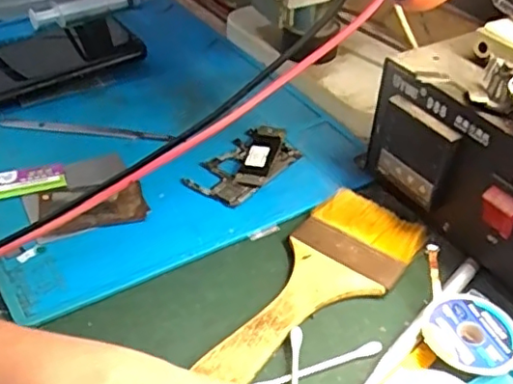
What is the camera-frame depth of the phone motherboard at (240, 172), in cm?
38.8
